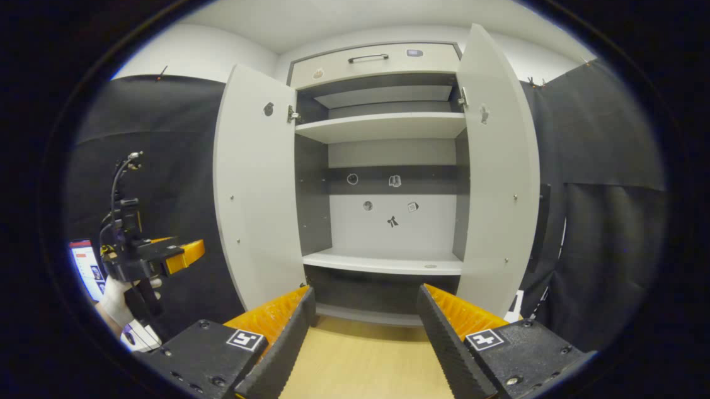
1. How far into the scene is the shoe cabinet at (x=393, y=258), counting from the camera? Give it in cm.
66.5 centimetres
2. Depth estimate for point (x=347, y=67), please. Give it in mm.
473 millimetres
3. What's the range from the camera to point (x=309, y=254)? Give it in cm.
69.0 centimetres
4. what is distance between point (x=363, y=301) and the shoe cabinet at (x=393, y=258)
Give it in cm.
26.2 centimetres
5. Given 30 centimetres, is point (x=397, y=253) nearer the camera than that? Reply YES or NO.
NO
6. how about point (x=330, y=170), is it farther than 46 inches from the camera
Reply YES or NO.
NO
